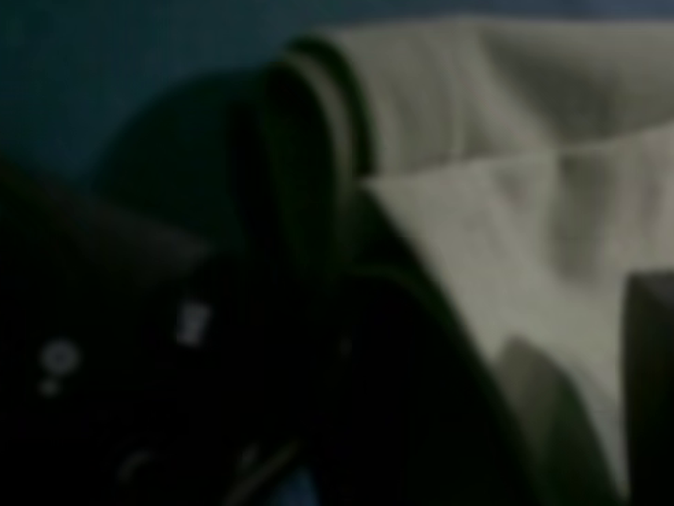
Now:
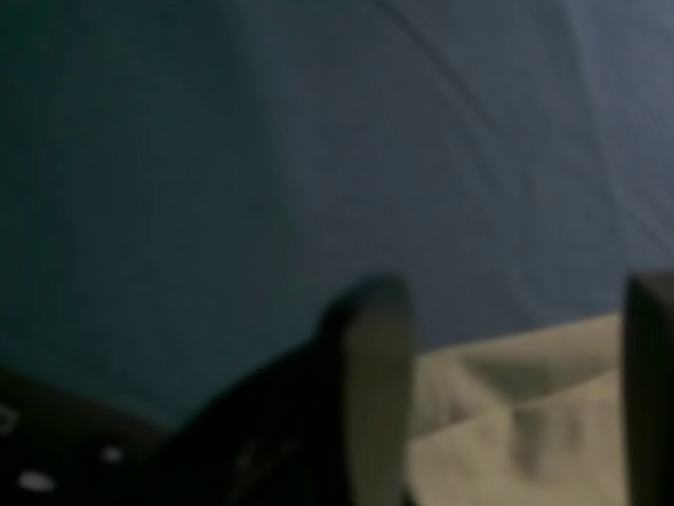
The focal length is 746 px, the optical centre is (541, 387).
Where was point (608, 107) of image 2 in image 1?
out of view
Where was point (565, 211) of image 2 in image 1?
out of view
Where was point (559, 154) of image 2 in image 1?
out of view
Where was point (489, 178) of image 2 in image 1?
out of view
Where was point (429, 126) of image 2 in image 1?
out of view
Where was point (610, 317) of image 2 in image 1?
out of view
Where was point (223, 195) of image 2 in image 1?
out of view
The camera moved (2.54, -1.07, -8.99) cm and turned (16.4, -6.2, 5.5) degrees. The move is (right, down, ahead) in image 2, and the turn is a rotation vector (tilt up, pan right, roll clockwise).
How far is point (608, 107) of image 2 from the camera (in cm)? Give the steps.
In image 1: out of view, so can't triangulate
Depth by eye: about 29.8 cm
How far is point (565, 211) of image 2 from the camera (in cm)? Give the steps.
In image 1: out of view, so can't triangulate
Depth by eye: about 27.4 cm
